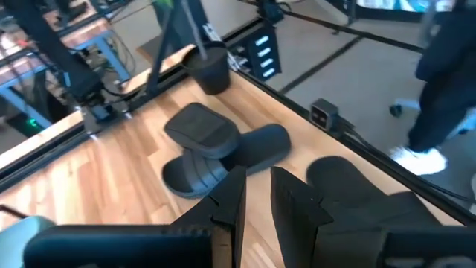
Question: From the jaws, how far left or right is the black slide at (194, 172)? (in centimeters)
Answer: 9.1 to the left

Question: Tell me the along-axis distance from the gripper's tips to the black slide at (194, 172). (in centimeters) Digits only.
Answer: 28.3

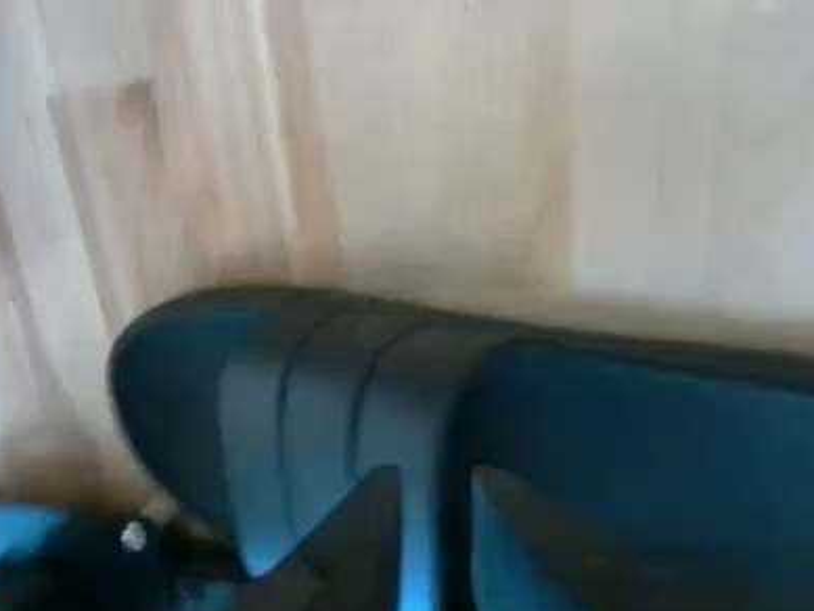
Question: From the jaws, how far left or right is the black slide? (in centimeters)
Answer: 10.1 to the right

Question: Tell me the along-axis distance from the gripper's tips to the black slide. (in centimeters) Digits only.
Answer: 7.4

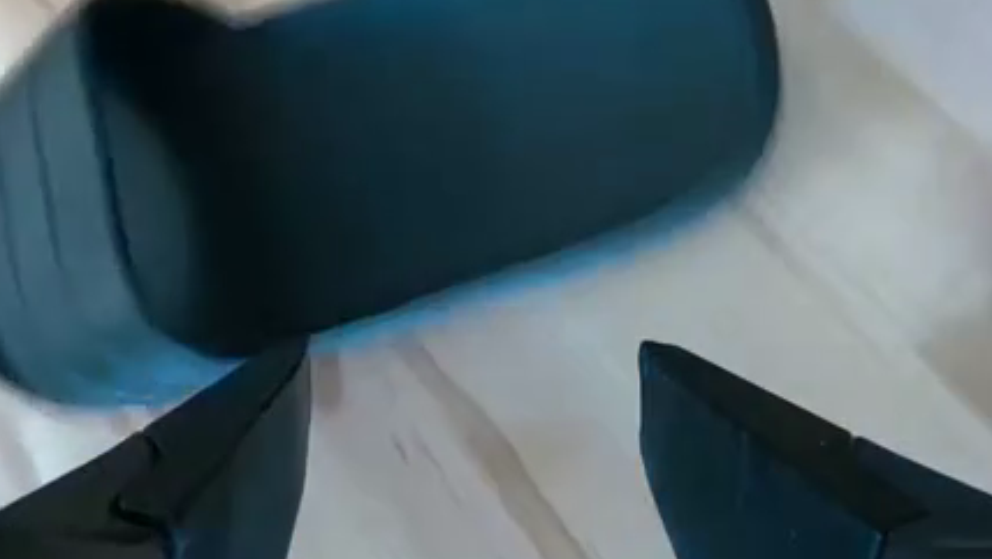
Question: From the jaws, how far left or right is the black slide at (223, 182)? (in centimeters)
Answer: 6.0 to the left

Question: Tell me the along-axis distance from the gripper's tips to the black slide at (223, 182). (in centimeters) Digits only.
Answer: 8.8

